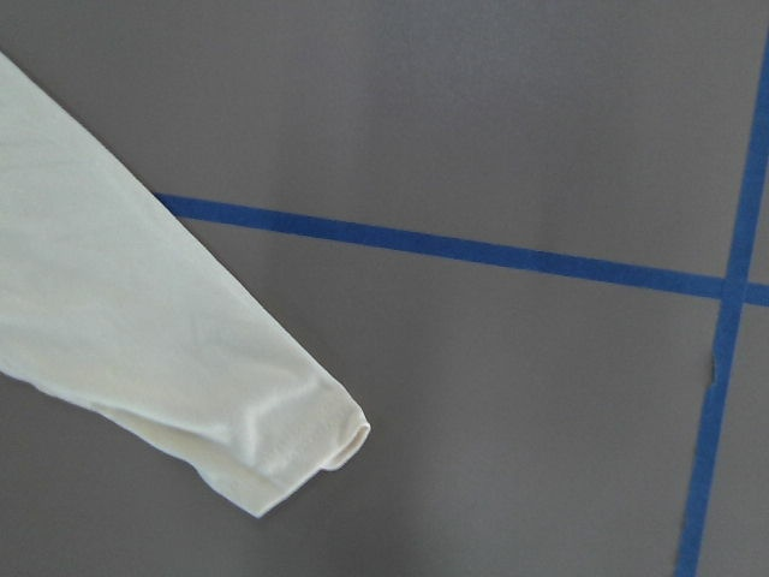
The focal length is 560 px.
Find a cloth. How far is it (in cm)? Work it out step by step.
Position in the image: (126, 323)
Edge pixels: (41, 390), (194, 237)
Size in the image = √((194 - 41)² + (390 - 237)²) = 216 px
Real size ≈ 10.5 cm
Depth = focal length · real size / size in the image = 560 · 10.5 / 216 = 27.2 cm
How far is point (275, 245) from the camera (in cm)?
27.0
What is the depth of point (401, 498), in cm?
26.9
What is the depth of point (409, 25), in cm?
26.4
